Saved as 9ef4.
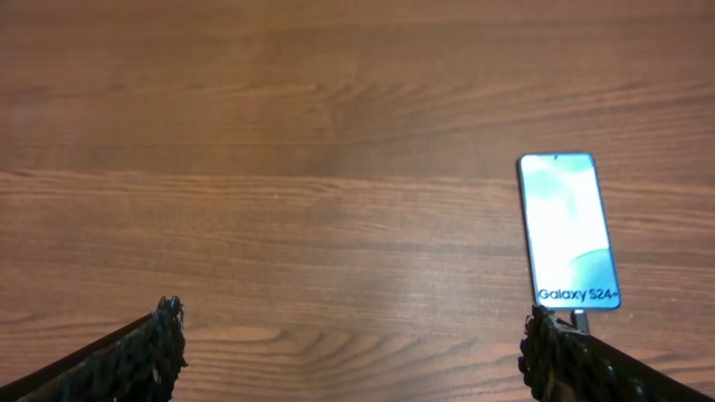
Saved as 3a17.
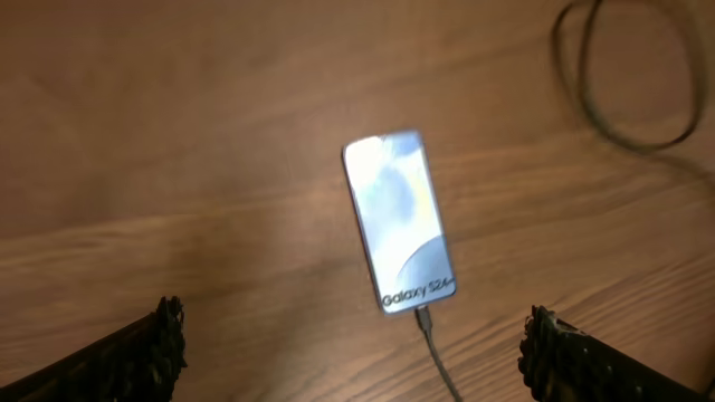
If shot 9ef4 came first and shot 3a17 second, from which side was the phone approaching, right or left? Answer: right
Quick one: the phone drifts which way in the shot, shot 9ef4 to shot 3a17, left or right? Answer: left
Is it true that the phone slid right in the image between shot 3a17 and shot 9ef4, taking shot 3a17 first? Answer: yes
